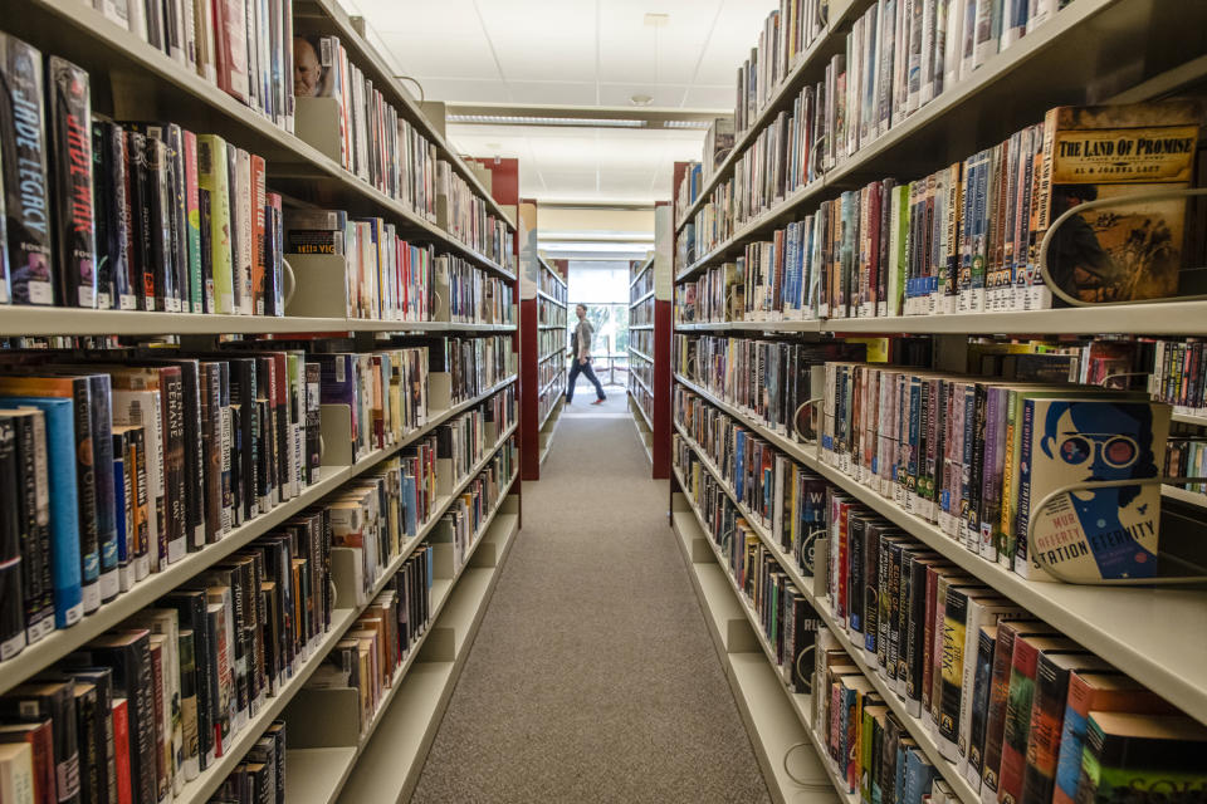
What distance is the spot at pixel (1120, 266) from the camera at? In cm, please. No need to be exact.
86 centimeters
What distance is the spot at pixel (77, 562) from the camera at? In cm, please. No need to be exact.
81 centimeters
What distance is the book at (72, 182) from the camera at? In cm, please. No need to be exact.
81 centimeters
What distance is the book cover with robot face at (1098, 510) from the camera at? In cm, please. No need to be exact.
89 centimeters
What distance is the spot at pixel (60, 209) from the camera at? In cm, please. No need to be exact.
80 centimeters
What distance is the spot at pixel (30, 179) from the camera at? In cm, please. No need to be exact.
76 centimeters
